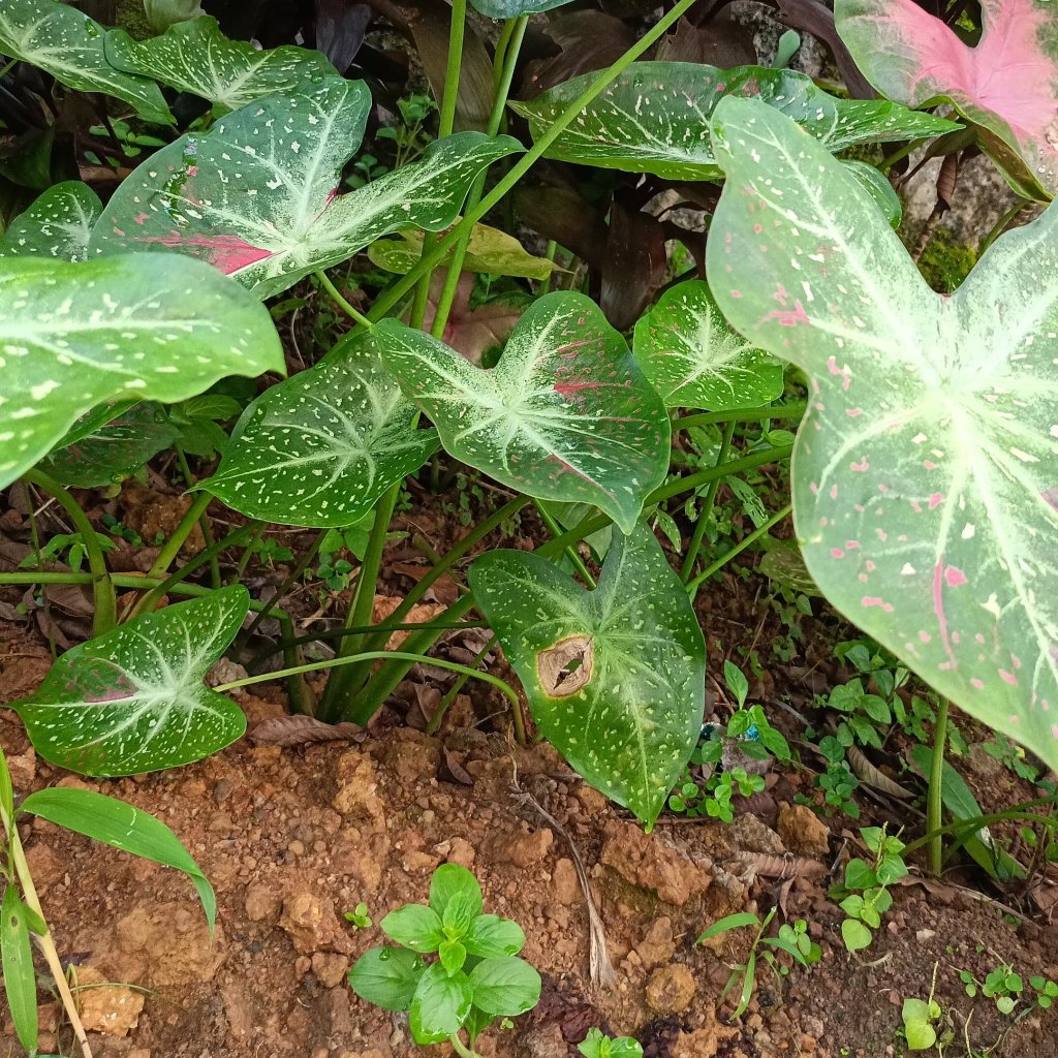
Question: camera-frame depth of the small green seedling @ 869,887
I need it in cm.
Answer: About 73.9 cm

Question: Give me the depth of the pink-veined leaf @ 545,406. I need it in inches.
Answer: About 23.4 in

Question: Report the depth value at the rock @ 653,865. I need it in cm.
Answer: About 69.8 cm

